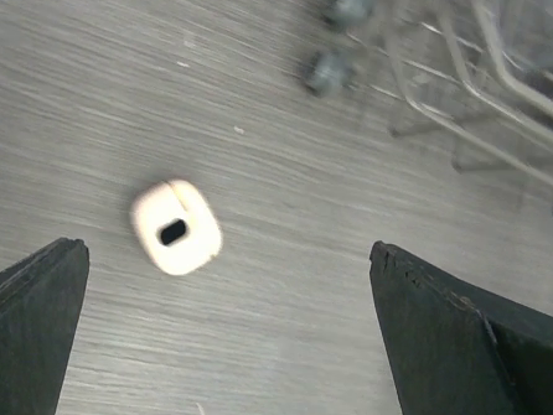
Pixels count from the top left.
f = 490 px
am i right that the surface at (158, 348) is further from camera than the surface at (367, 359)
no
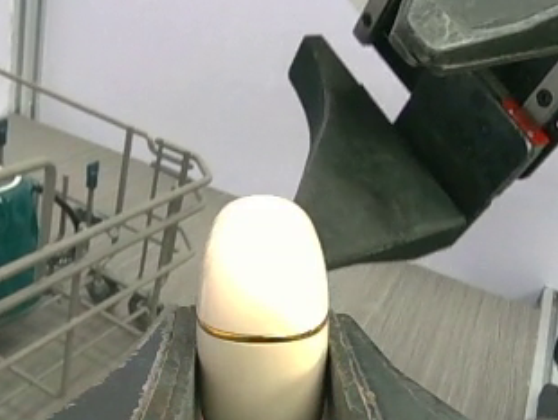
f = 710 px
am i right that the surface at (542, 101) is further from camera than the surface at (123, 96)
no
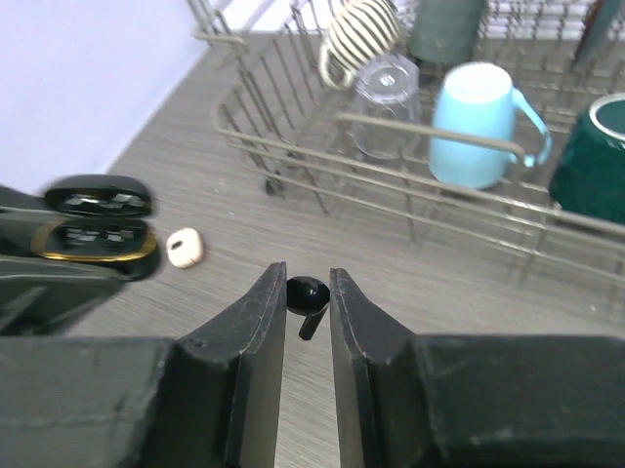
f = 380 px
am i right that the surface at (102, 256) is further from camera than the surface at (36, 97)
no
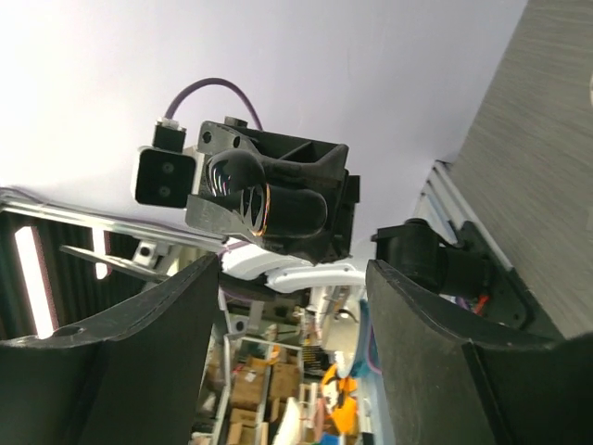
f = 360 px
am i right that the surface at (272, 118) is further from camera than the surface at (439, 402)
yes
